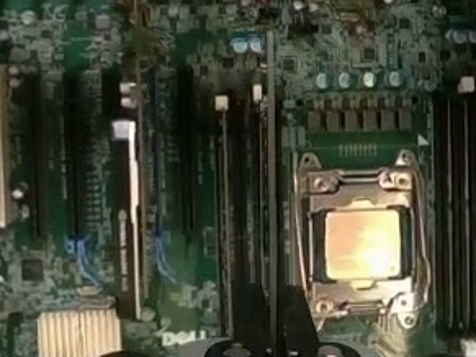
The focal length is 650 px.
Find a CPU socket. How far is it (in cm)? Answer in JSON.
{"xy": [360, 218], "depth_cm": 35.8}
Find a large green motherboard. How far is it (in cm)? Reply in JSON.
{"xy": [265, 99], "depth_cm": 34.7}
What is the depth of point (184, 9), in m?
0.355
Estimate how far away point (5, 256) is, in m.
0.351
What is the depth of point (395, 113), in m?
0.361
